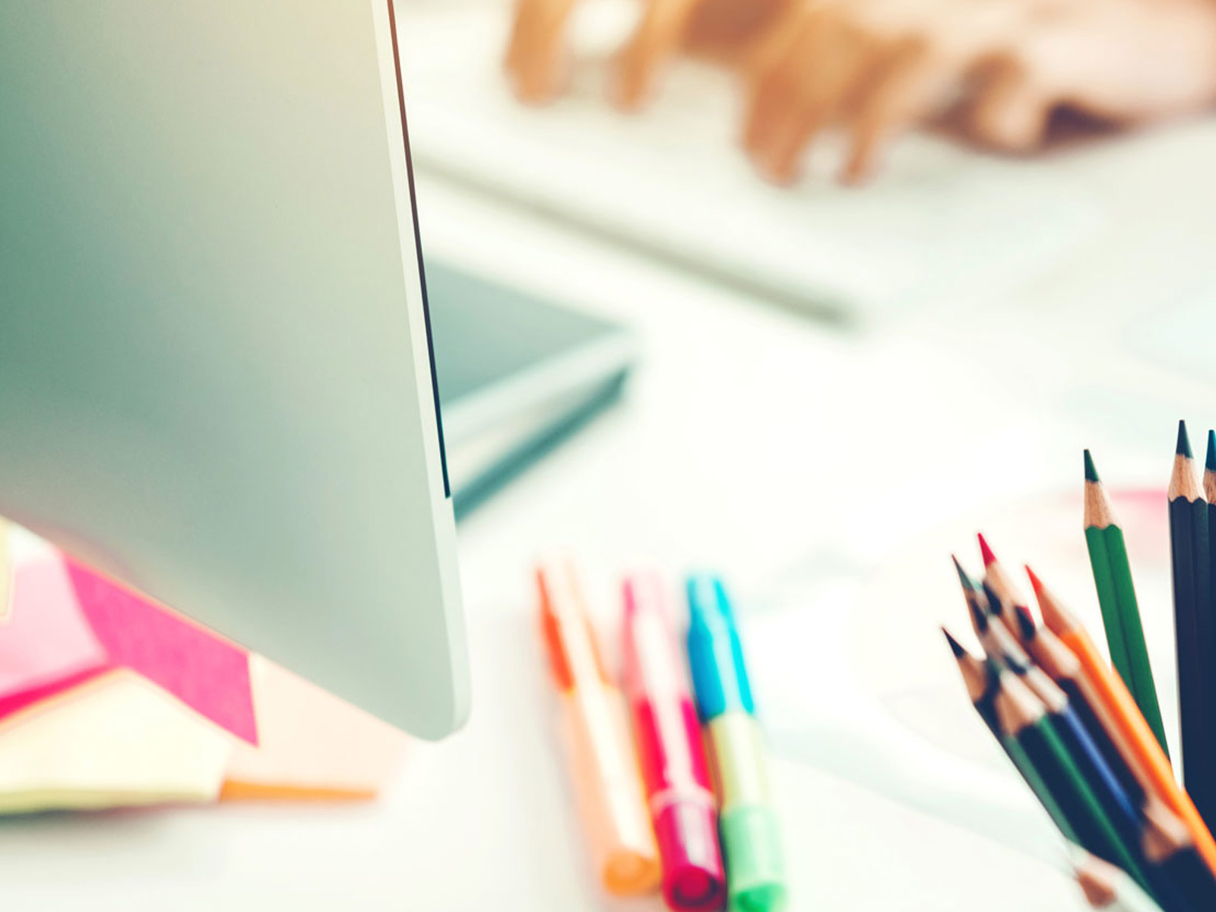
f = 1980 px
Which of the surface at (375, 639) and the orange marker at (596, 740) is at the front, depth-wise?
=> The surface at (375, 639)
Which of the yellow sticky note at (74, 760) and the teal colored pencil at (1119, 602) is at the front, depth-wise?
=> The teal colored pencil
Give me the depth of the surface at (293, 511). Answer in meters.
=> 0.378 m
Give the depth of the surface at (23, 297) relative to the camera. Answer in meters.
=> 0.405 m
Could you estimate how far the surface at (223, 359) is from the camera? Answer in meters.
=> 0.373 m
